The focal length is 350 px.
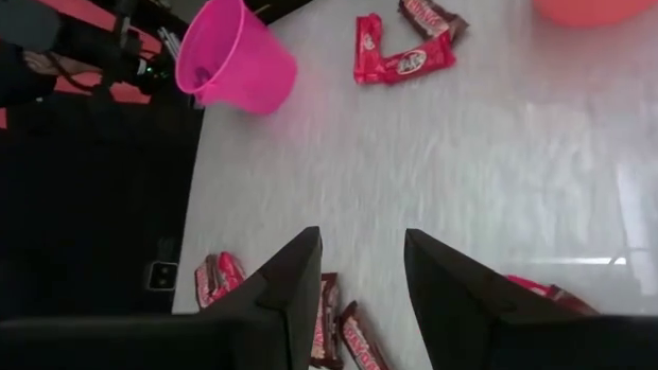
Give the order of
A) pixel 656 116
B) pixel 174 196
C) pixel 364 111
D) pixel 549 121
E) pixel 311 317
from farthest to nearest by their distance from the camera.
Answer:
pixel 174 196
pixel 364 111
pixel 549 121
pixel 656 116
pixel 311 317

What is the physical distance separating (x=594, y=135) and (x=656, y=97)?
1.77 inches

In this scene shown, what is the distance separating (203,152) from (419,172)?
41.6cm

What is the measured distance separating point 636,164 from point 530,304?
0.884 feet

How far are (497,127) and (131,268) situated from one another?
1.985 feet

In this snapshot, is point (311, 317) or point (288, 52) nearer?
point (311, 317)

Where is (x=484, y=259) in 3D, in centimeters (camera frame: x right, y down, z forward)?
(13.5, 6.5, 29.7)

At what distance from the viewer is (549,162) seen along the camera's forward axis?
0.935ft

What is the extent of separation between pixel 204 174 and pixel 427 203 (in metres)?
0.41

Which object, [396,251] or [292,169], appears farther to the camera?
[292,169]

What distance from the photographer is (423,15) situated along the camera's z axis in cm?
37.3

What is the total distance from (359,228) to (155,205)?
471 mm

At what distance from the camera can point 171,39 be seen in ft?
2.01

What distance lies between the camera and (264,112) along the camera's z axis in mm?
526

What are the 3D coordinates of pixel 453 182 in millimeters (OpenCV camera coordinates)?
(120, -2, 330)

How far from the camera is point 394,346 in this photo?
32.5 cm

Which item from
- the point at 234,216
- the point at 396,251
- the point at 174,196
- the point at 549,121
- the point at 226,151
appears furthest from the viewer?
the point at 174,196

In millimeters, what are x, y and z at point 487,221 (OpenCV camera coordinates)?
(141, 32, 303)

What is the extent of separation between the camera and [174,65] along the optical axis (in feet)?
2.56

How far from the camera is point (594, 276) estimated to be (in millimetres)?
248

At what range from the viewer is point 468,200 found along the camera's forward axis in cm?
31.7

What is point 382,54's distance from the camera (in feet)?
1.39

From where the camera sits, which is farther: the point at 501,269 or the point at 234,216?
the point at 234,216
